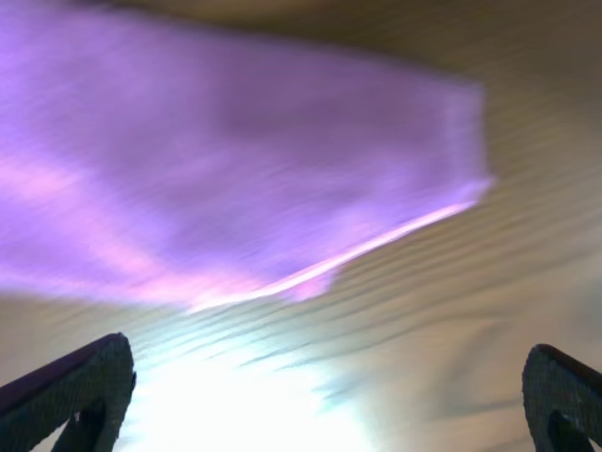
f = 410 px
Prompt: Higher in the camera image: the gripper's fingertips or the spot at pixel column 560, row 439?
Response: the gripper's fingertips

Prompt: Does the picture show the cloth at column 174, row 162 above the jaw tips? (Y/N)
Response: Y

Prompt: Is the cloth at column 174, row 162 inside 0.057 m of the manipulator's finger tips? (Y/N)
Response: N

